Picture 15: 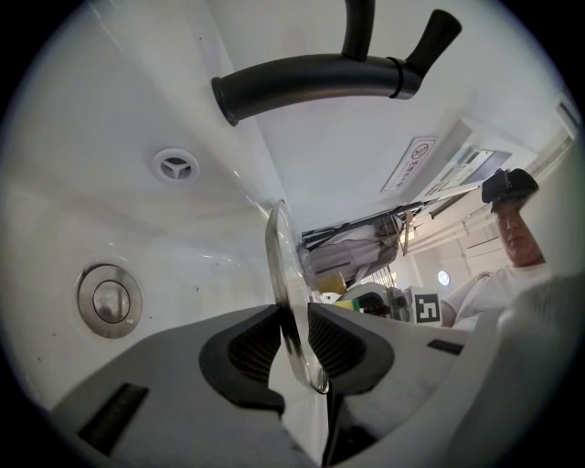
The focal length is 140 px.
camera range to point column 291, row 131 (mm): 200
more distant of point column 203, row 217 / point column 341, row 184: point column 341, row 184
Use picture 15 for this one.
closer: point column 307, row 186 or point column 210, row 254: point column 210, row 254
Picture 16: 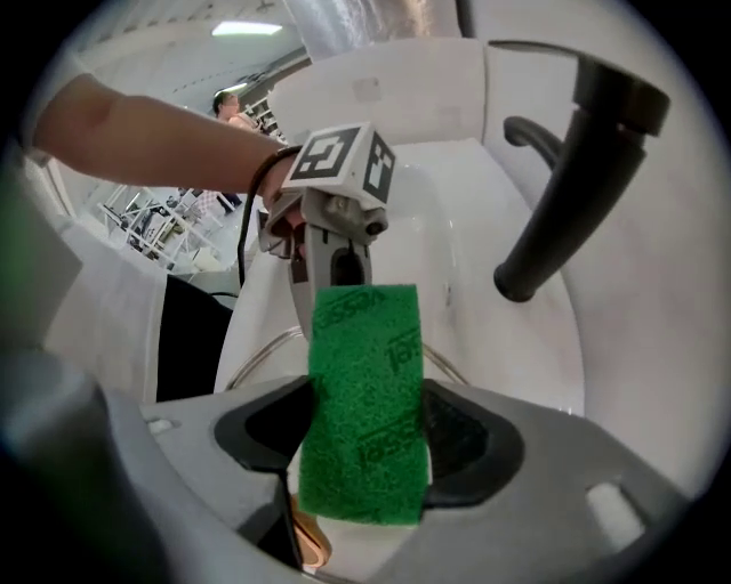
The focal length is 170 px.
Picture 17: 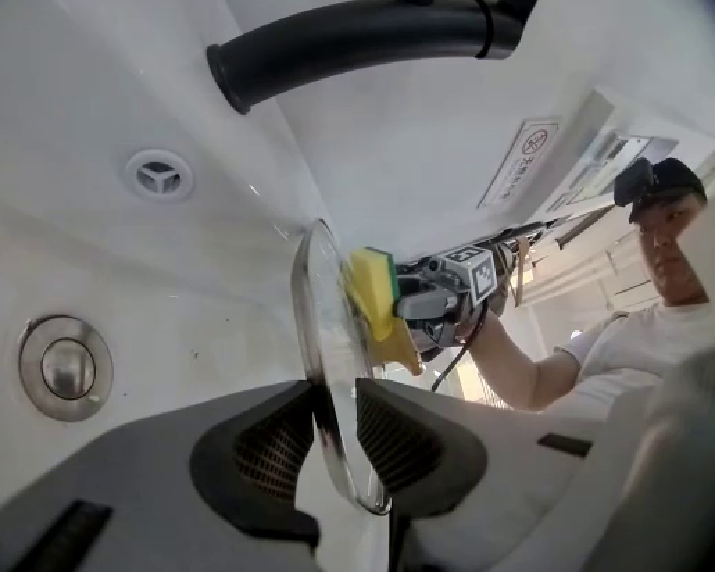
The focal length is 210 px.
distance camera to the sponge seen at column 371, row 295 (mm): 253
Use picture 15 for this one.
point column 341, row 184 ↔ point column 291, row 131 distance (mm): 234
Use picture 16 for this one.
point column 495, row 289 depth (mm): 147
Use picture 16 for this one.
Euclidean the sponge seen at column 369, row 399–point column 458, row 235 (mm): 200
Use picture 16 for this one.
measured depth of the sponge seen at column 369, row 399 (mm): 94
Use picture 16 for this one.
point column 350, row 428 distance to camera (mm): 89
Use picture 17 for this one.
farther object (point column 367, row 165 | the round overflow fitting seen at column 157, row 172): point column 367, row 165
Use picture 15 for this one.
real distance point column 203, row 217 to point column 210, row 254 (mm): 97
